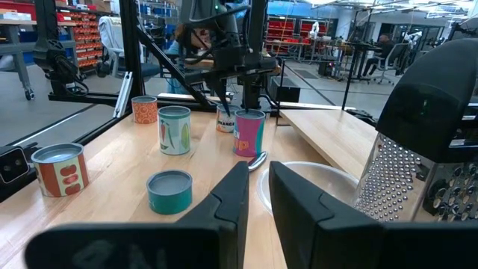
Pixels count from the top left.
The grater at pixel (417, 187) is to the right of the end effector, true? yes
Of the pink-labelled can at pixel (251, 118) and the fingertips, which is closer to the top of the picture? The pink-labelled can at pixel (251, 118) is nearer the top of the picture than the fingertips.
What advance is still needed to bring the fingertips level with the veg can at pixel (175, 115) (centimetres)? Approx. 35.2 centimetres.
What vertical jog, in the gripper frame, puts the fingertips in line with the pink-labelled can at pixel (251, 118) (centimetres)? It's 8.9 centimetres down in the gripper's frame.
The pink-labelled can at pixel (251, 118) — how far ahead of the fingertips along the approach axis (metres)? Roughly 0.380 metres ahead of the tips.
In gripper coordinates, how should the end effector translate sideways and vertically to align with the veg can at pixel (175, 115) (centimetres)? It's 13.2 centimetres to the left and 7.4 centimetres down.
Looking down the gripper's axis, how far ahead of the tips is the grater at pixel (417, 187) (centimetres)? Looks like 5.1 centimetres.
